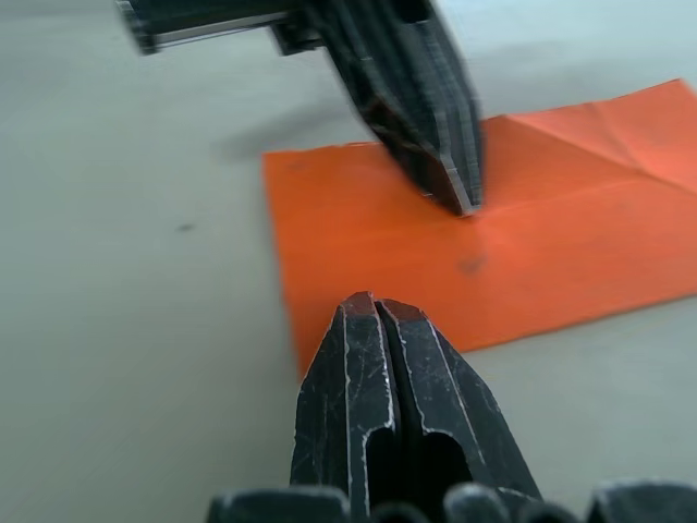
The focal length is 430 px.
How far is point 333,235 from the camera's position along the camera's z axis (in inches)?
4.71

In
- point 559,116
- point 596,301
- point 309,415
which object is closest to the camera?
point 309,415

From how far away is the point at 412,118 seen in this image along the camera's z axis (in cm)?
11.1

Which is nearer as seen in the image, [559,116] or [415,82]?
[415,82]

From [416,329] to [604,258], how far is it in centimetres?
6.7

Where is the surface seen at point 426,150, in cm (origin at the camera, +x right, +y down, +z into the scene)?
(2.1, -2.9, 11.2)

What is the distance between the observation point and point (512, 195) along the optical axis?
12.5 cm

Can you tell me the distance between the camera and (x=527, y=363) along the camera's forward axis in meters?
0.098

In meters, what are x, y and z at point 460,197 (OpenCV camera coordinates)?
(0.029, -0.016, 0.111)

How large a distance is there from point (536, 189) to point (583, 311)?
0.133 feet

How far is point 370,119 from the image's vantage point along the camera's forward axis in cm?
11.8

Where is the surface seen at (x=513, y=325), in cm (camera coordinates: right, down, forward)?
(4.0, 1.6, 10.3)

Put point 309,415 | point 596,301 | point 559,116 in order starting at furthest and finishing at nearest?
point 559,116 → point 596,301 → point 309,415

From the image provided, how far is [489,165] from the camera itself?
0.132 metres

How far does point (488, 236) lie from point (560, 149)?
45 mm

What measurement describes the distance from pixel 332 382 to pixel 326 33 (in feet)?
0.305

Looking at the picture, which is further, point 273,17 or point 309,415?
point 273,17

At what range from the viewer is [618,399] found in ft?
0.305

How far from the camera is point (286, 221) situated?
0.123 meters

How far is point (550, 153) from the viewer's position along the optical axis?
0.442ft

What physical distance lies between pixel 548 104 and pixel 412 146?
0.070 meters

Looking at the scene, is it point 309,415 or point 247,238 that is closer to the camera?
point 309,415
